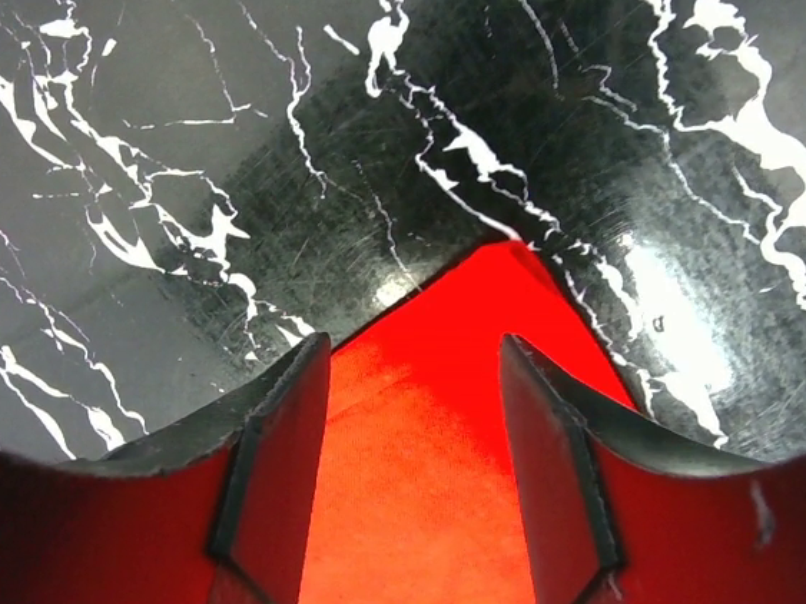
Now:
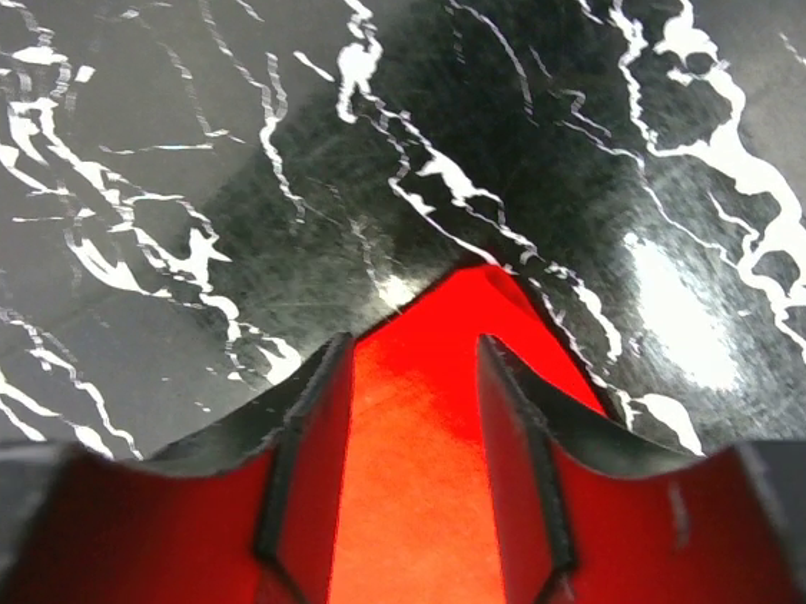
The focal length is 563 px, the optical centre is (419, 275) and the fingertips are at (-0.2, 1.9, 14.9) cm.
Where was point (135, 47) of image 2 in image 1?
[160, 20]
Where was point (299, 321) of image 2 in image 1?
[319, 299]
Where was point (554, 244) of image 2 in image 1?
[578, 219]
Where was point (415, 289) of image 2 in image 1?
[437, 266]
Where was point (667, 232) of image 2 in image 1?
[692, 208]
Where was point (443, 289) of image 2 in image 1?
[466, 265]
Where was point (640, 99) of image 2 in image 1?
[667, 73]
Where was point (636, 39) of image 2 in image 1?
[665, 13]
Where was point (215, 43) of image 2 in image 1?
[242, 16]
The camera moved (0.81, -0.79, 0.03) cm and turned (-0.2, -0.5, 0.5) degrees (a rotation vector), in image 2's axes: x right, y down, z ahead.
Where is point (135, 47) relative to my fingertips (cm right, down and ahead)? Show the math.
In image 1: (160, 20)
Lens distortion: small
With the camera's turn undone = (160, 20) rotated by (0.2, 0.5, -0.5) degrees = (163, 21)
Shift in x = 163 - 135 = 28 px
Pixels from centre = 163 - 419 = -256 px
Depth = (focal length × move right - pixels from centre × move ahead) / shift = (563 × 0.81 - (-256) × 0.03) / 28 = (456.03 - (-7.68)) / 28 = 463.71 / 28 = 16.6 cm
Right of the camera = (x - centre x) × depth / focal length = (135 - 419) × 16.6 / 563 = -8.4 cm
Down from the camera = (y - centre y) × depth / focal length = (47 - 275) × 16.6 / 563 = -6.7 cm
From the fingertips = (right, down, depth) - fingertips = (-8.4, -6.7, 16.6) - (-0.2, 1.9, 14.9) = (-8.2, -8.6, 1.7) cm
Between the fingers? no
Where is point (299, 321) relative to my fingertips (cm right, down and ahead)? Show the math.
In image 1: (319, 299)
Lens distortion: small
With the camera's turn undone = (319, 299) rotated by (0.2, 0.5, -0.5) degrees = (324, 298)
Shift in x = 324 - 299 = 25 px
Pixels from centre = 324 - 419 = -95 px
Depth = (focal length × move right - pixels from centre × move ahead) / shift = (563 × 0.81 - (-95) × 0.03) / 25 = (456.03 - (-2.85)) / 25 = 458.88 / 25 = 18.4 cm
Right of the camera = (x - centre x) × depth / focal length = (299 - 419) × 18.4 / 563 = -3.9 cm
Down from the camera = (y - centre y) × depth / focal length = (321 - 275) × 18.4 / 563 = 1.5 cm
From the fingertips = (right, down, depth) - fingertips = (-3.9, 1.5, 18.4) - (-0.2, 1.9, 14.9) = (-3.7, -0.4, 3.5) cm
Between the fingers? no
